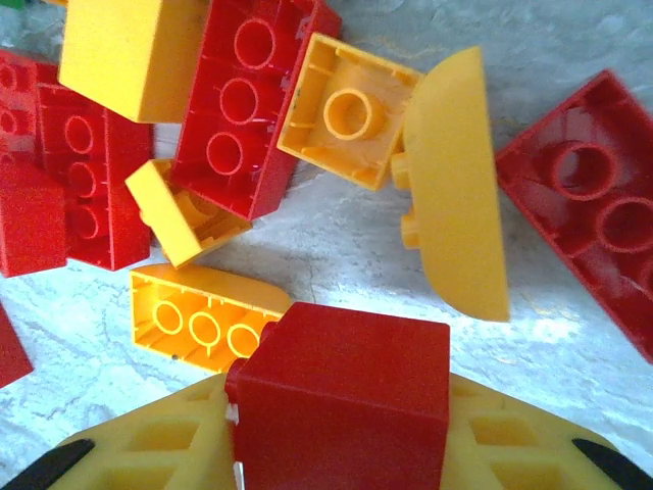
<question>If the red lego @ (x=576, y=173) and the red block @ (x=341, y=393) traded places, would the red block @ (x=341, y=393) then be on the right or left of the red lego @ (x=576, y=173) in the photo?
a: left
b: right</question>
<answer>b</answer>
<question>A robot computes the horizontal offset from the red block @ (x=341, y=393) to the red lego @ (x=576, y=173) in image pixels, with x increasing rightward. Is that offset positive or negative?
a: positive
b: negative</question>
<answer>a</answer>
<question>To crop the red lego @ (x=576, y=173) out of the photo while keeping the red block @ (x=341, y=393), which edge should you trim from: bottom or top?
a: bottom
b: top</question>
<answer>b</answer>
